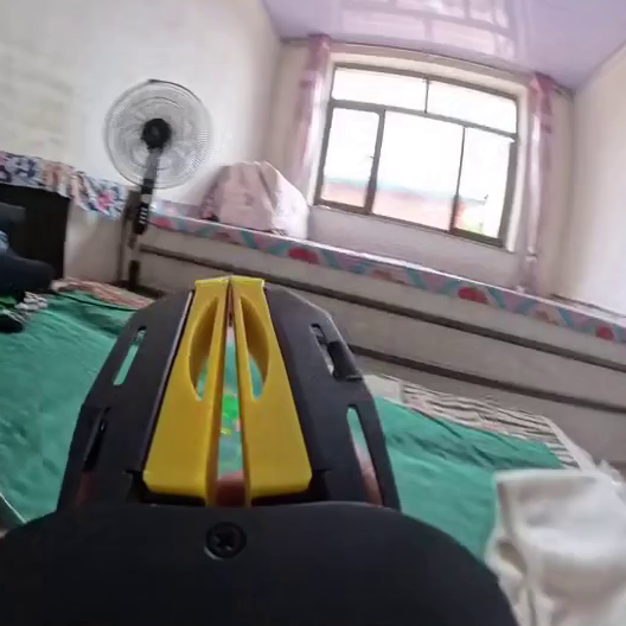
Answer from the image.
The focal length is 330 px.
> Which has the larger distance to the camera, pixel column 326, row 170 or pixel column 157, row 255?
pixel column 326, row 170
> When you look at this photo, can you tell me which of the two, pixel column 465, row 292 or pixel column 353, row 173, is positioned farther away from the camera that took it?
pixel column 353, row 173
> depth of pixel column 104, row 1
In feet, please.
about 3.5 feet
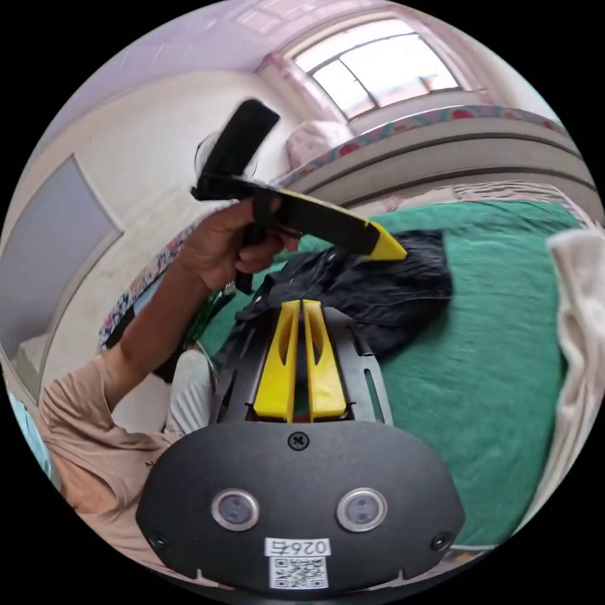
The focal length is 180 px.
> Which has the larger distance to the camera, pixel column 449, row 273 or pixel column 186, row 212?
pixel column 186, row 212
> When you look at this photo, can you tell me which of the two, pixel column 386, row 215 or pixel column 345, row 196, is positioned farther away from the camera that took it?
pixel column 345, row 196
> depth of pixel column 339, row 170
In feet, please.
about 3.7 feet
